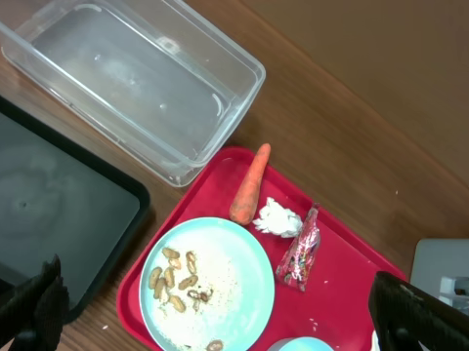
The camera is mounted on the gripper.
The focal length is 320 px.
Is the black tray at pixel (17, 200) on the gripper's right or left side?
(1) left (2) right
(1) left
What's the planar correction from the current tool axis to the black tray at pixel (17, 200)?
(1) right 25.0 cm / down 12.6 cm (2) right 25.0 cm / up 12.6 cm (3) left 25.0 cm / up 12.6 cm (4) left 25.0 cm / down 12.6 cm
(4) left 25.0 cm / down 12.6 cm
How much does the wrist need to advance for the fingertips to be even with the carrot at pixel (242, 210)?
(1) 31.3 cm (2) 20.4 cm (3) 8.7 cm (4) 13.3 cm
(1) 31.3 cm
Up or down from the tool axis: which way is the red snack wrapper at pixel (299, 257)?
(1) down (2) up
(1) down
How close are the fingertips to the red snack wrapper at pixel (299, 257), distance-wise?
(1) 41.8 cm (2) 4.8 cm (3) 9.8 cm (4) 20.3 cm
(1) 41.8 cm
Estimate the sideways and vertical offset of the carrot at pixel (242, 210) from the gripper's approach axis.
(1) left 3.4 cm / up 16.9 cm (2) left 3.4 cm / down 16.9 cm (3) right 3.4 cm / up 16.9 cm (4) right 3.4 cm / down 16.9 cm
(4) right 3.4 cm / down 16.9 cm
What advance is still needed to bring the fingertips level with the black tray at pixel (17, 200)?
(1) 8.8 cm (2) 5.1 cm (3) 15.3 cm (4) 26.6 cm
(4) 26.6 cm
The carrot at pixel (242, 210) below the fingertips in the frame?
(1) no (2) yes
(1) no
